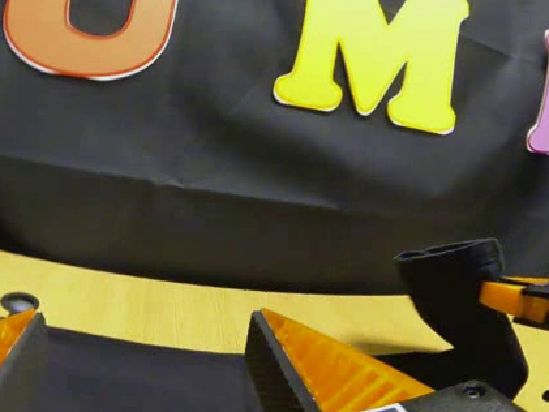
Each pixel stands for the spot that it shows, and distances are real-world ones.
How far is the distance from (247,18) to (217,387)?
21.82 inches

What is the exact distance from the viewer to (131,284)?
1.976 feet

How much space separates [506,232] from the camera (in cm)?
82.3

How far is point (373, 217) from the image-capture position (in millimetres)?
707

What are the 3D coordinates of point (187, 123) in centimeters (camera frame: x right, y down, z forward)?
(-12.4, -13.5, 57.8)

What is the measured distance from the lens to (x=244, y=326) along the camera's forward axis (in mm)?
573

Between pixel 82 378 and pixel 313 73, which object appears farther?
pixel 313 73

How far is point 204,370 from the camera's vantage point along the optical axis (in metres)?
0.442

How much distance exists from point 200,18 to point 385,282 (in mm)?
621

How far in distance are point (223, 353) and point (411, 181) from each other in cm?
44.1

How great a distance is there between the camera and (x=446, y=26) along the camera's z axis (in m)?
0.638

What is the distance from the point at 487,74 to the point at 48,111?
771 millimetres

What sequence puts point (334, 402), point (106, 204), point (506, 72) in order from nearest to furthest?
1. point (334, 402)
2. point (106, 204)
3. point (506, 72)

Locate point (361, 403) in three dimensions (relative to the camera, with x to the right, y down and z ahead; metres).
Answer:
(0.025, 0.056, 0.094)

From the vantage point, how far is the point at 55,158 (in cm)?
54.9

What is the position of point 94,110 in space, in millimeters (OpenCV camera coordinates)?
(-256, -156, 543)

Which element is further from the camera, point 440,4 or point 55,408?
point 440,4

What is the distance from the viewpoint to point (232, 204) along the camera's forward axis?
0.632m

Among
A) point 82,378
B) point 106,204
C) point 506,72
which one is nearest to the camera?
point 82,378

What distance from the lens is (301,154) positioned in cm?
63.1

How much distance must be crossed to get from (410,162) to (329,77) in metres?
0.218

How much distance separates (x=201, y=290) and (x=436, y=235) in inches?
17.71

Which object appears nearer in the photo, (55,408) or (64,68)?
(55,408)
